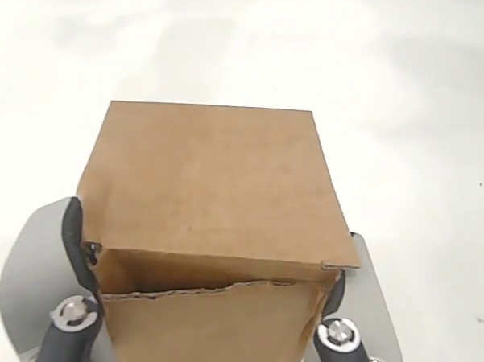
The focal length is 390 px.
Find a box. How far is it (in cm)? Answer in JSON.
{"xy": [217, 234], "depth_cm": 10.9}
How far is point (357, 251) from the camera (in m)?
0.110
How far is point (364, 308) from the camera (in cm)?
9.7
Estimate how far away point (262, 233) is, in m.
0.110
